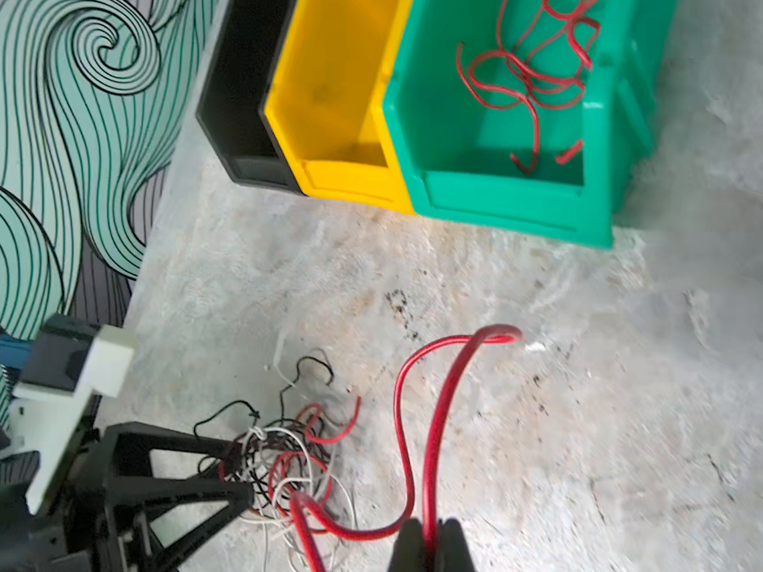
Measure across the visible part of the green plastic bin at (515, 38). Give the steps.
Real size: about 12.5 cm
Endpoints: (411, 11), (655, 76)
Size in the image = sqrt((655 - 411)^2 + (76 - 11)^2) = 253 px
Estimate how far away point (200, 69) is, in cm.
63.6
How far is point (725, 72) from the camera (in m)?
0.22
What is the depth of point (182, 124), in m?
0.61
